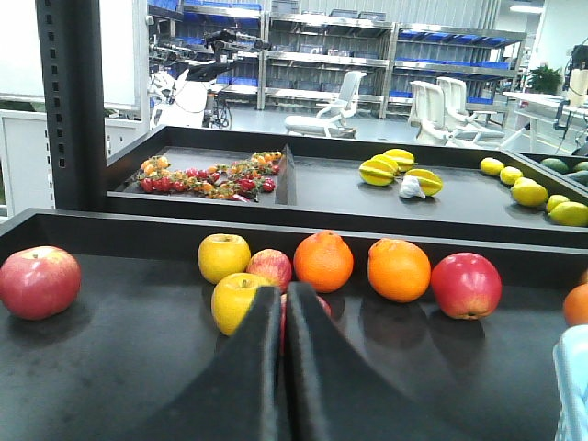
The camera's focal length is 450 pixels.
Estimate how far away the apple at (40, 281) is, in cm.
54.2
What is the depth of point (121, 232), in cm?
74.3
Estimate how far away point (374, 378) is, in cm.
7.7
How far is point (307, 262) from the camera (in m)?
0.671
